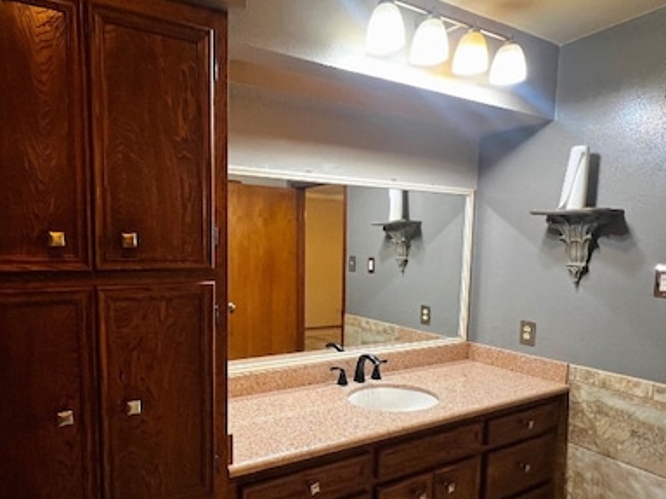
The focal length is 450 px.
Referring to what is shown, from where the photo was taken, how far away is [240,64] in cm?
155

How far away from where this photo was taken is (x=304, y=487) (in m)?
1.38

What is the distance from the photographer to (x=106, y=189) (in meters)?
0.99

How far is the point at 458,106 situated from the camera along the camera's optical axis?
7.00ft

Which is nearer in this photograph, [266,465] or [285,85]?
[266,465]

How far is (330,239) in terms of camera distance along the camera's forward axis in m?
2.26

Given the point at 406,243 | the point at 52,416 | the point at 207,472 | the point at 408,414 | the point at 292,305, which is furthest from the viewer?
the point at 406,243

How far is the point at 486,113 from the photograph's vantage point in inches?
89.1

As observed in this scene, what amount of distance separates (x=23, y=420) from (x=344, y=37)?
58.9 inches

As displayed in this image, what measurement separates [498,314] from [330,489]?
145 cm

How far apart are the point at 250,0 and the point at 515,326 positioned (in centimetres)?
196

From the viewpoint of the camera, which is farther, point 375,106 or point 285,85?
point 375,106

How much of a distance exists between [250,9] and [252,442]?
4.39 ft

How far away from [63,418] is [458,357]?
2126 mm

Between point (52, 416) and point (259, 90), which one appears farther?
point (259, 90)

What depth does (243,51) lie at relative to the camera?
4.67 feet

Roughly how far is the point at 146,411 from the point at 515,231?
205 centimetres

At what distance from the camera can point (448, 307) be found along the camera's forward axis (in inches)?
103

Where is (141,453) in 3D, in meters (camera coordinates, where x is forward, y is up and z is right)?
(1.04, -0.52, -0.49)

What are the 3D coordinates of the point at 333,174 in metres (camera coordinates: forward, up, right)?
(2.08, 0.33, -0.01)

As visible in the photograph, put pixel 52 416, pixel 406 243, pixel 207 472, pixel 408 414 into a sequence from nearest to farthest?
pixel 52 416 < pixel 207 472 < pixel 408 414 < pixel 406 243

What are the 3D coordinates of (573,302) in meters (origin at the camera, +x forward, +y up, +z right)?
(2.25, -0.26, 1.09)

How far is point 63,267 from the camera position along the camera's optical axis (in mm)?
932
